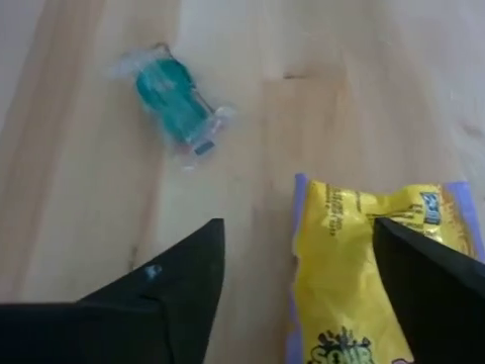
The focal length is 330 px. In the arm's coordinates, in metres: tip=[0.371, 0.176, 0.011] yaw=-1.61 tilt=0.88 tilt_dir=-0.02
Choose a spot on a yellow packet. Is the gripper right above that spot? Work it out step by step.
Yellow packet: pixel (345, 328)
Spot straight below the gripper: (308, 240)
Error right in the image ≈ 0.011 m
Error up in the image ≈ -0.028 m
Image right, in the arm's axes = (cos(yaw), sin(yaw)) = (cos(-1.61), sin(-1.61)) = (-0.039, -0.999)
Image up, in the arm's axes = (-sin(yaw), cos(yaw)) = (0.999, -0.039)
Move = error right × image right + error up × image up = 0.011 × (-0.039, -0.999) + (-0.028) × (0.999, -0.039) = (-0.028, -0.010) m
New position = tip + move = (0.371, 0.176) + (-0.028, -0.010) = (0.343, 0.166) m
Distance to move = √((-0.028)² + (-0.010)²) = 0.030 m
Lined up (within 0.02 m)? 0.030 ≥ 0.02, so no
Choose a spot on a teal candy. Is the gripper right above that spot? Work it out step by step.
Teal candy: pixel (165, 86)
Spot straight below the gripper: (308, 240)
Error right in the image ≈ -0.061 m
Error up in the image ≈ 0.071 m
Image right, in the arm's axes = (cos(yaw), sin(yaw)) = (cos(-1.61), sin(-1.61)) = (-0.039, -0.999)
Image up, in the arm's axes = (-sin(yaw), cos(yaw)) = (0.999, -0.039)
Move = error right × image right + error up × image up = -0.061 × (-0.039, -0.999) + 0.071 × (0.999, -0.039) = (0.073, 0.058) m
New position = tip + move = (0.371, 0.176) + (0.073, 0.058) = (0.444, 0.234) m
Distance to move = √(0.073² + 0.058²) = 0.093 m
Lined up (within 0.02 m)? 0.093 ≥ 0.02, so no
